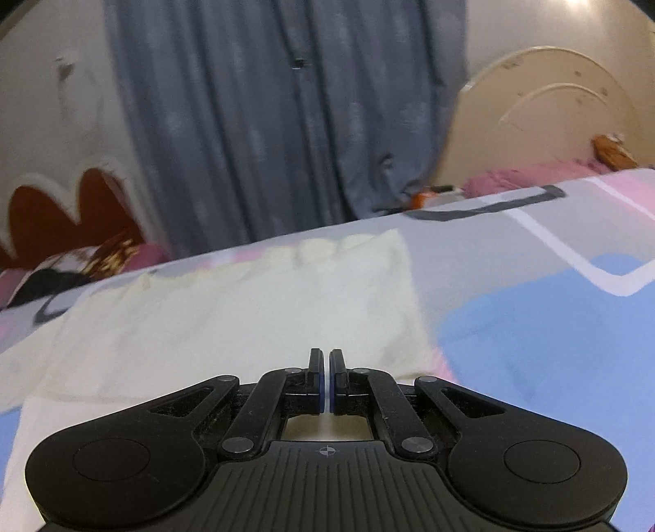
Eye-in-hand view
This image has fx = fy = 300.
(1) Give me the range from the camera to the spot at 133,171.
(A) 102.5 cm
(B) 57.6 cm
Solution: A
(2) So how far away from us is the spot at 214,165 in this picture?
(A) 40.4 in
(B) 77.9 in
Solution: A
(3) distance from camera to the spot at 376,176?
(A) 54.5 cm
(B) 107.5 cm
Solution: B
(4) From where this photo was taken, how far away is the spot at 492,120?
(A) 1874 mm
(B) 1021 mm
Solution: B
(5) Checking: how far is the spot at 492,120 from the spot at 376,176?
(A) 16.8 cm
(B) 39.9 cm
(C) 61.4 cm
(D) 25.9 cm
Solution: C
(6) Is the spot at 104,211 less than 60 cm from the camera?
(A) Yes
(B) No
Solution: B
